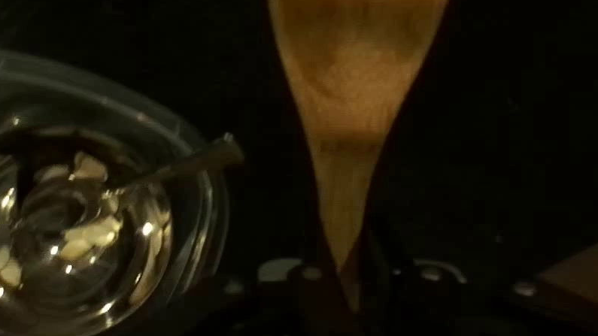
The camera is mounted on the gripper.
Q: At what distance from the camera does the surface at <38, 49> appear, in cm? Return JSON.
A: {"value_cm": 30.1}
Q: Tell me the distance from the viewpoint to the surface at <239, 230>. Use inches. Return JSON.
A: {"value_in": 14.8}
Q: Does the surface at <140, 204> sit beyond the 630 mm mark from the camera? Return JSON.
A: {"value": false}
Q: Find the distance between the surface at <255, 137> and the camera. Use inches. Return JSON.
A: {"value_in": 14.1}
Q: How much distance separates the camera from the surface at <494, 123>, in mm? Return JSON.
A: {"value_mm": 412}
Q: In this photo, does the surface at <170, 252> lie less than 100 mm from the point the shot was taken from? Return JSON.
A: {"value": false}
